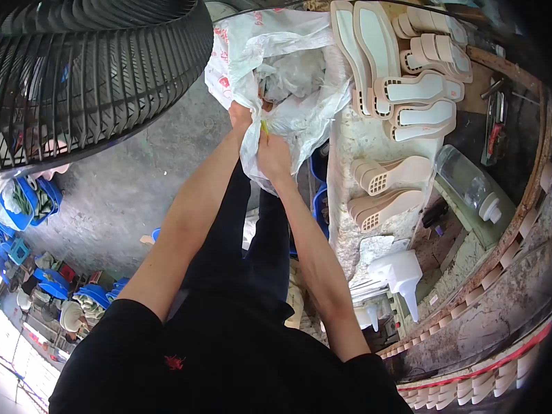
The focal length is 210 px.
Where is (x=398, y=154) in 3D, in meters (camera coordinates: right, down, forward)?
(0.311, -0.129, 0.456)

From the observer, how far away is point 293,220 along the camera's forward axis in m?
0.40

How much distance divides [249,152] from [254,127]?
5.3cm

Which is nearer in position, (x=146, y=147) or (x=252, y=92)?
(x=252, y=92)

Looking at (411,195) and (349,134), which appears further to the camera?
(411,195)

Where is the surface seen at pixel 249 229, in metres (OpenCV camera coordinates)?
(-0.168, 0.141, 1.324)

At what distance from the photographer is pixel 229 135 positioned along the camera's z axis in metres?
0.41

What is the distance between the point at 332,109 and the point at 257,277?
1.419 feet

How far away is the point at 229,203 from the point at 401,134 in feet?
1.68

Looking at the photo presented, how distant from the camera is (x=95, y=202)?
1353 mm

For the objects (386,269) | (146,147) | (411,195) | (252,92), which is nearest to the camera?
(252,92)

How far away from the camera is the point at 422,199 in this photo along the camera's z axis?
1.809 ft

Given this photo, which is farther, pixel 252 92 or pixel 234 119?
pixel 234 119

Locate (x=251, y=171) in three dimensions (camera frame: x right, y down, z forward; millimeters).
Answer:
(-52, -76, 447)

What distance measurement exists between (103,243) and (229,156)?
87.21 inches

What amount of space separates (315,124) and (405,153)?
0.836ft

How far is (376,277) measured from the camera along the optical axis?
2.426ft

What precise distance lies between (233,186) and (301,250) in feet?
1.18

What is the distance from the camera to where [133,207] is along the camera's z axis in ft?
4.48

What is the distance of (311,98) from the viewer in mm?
493

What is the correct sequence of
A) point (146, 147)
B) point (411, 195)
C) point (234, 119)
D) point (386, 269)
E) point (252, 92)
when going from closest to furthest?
point (252, 92) → point (234, 119) → point (411, 195) → point (386, 269) → point (146, 147)

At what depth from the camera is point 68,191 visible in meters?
1.24

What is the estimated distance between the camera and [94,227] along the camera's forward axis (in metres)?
1.55
